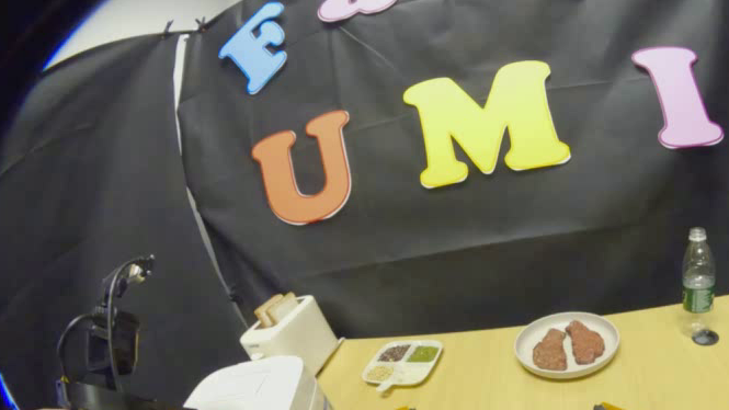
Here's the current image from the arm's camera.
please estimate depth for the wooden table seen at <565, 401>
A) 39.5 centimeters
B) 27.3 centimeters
A)
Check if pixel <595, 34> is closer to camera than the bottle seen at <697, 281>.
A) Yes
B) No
B)
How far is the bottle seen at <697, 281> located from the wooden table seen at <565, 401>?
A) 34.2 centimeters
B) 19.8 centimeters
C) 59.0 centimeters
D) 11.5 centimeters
A)
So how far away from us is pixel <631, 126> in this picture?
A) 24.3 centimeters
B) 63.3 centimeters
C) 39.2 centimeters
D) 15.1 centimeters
B)
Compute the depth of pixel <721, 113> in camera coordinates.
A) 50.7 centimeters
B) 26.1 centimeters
A)
